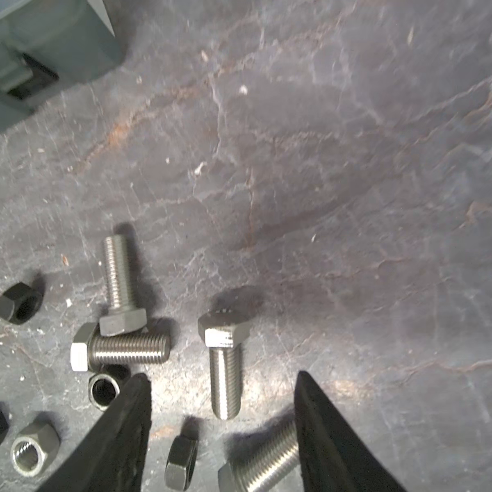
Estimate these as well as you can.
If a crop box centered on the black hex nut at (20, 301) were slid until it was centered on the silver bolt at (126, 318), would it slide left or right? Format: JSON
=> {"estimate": "right"}
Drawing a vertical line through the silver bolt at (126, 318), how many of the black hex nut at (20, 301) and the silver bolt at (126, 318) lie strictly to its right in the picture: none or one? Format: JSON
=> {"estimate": "none"}
